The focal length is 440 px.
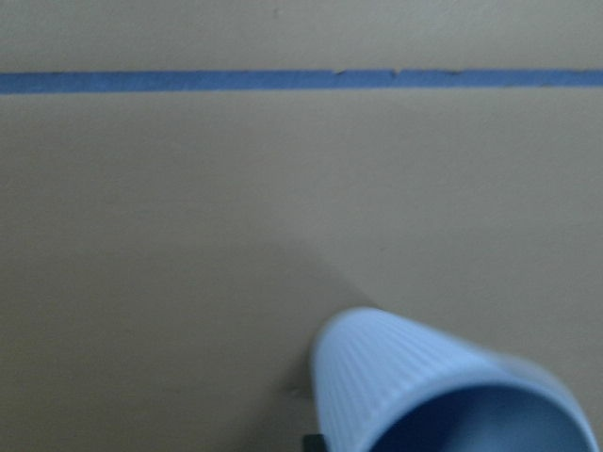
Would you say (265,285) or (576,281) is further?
(576,281)

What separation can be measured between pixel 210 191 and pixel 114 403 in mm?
115

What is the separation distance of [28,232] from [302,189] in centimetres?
13.4

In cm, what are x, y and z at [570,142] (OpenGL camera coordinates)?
(15.2, 4.9, -24.7)

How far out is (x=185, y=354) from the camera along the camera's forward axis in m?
0.221

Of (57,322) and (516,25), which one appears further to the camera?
(516,25)

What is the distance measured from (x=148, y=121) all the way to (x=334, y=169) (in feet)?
0.313

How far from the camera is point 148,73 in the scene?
21.3cm

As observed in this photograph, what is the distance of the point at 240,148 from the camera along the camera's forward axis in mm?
221

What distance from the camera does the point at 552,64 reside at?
0.798 feet

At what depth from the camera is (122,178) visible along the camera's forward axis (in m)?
0.214

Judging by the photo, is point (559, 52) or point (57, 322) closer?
point (57, 322)

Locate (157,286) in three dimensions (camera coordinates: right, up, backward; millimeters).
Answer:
(-72, -29, -218)

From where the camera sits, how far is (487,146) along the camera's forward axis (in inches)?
9.45

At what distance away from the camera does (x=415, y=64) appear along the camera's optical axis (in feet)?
0.762

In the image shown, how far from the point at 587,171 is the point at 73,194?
0.906 ft

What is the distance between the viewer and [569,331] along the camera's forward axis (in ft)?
0.827

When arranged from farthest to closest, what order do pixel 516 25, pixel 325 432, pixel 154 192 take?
pixel 516 25 → pixel 154 192 → pixel 325 432

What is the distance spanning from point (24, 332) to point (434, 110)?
0.771 feet

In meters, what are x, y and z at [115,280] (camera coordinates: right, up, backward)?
(-0.091, -0.025, -0.215)

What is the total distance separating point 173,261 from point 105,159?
59mm

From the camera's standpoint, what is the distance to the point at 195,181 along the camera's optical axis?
0.717ft

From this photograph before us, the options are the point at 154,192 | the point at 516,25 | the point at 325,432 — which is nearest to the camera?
the point at 325,432
